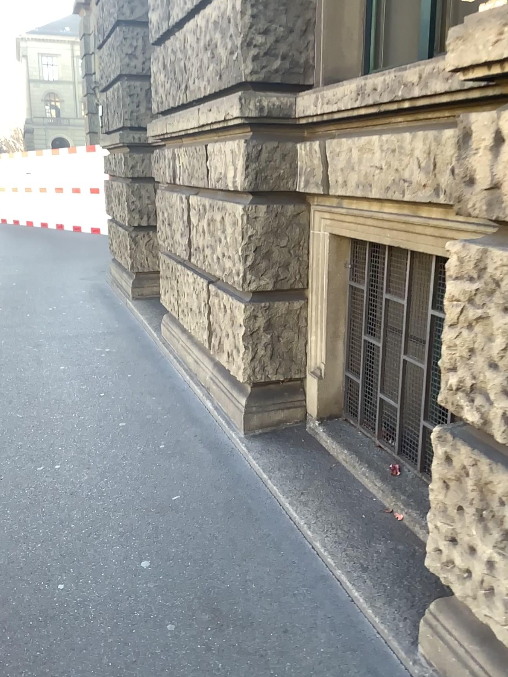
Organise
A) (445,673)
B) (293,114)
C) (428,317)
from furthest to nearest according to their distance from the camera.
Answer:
(293,114) → (428,317) → (445,673)

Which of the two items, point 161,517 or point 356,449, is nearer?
point 161,517

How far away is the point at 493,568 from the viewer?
1.57m

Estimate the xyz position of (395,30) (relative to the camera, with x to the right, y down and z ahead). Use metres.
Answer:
(0.68, -1.49, 3.03)

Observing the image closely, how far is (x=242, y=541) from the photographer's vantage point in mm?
2598

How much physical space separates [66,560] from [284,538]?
0.86 m

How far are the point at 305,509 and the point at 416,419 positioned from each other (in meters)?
0.62

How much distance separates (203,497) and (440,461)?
1467mm

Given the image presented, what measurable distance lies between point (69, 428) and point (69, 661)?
6.17 feet

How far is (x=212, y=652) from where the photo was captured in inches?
80.1

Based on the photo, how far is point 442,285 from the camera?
7.12 feet

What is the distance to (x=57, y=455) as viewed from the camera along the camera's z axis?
342 centimetres

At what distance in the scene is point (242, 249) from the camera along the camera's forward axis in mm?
3329

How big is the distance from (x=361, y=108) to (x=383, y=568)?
180 cm

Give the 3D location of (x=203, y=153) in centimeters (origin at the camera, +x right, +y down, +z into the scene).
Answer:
(-30, -109, 372)

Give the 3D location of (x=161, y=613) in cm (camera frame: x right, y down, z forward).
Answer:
(-32, 94, 220)

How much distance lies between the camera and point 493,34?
1352mm

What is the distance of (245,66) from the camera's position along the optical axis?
3102mm

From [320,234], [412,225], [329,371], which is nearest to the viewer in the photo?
[412,225]

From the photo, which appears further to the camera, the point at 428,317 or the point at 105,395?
the point at 105,395

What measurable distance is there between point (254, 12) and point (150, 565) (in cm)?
254

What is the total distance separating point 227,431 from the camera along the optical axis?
3.62m

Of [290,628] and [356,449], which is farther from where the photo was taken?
[356,449]
